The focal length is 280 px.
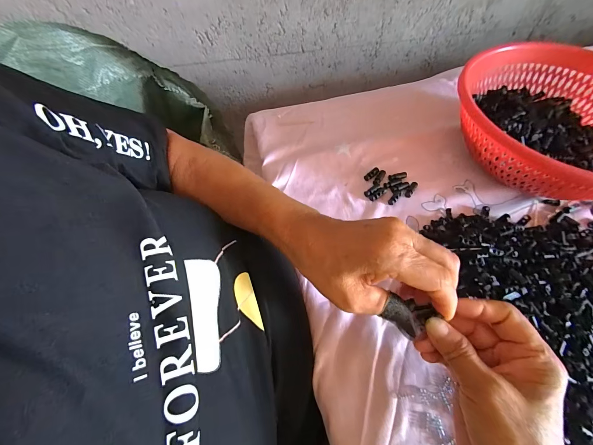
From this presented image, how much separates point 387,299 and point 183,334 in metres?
0.15

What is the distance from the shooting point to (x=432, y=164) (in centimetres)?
40.6

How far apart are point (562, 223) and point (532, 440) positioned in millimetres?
285

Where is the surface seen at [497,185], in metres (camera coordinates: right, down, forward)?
(0.275, -0.050, 0.385)

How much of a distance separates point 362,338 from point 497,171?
0.27 m

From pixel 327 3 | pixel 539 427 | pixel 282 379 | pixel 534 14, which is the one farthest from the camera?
pixel 534 14

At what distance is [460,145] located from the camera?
42.5 cm

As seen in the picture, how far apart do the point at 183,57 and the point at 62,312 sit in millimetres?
642

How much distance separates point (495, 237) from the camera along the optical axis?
1.063ft

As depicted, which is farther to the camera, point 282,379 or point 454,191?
point 454,191

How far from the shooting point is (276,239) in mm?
249

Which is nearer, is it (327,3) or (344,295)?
(344,295)

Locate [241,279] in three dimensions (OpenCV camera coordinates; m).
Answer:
(-0.049, 0.051, 0.251)

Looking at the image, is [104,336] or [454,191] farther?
[454,191]

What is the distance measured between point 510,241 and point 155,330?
1.192ft

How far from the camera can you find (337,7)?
60.5cm

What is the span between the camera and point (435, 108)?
464 mm

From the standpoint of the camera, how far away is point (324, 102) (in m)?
0.49

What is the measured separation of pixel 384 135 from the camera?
43.3 centimetres

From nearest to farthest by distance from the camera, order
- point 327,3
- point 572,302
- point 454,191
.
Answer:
point 572,302, point 454,191, point 327,3

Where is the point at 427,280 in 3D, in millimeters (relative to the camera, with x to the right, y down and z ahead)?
(90, 40, 195)

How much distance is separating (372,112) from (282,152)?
170 millimetres

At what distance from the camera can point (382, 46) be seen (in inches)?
27.26
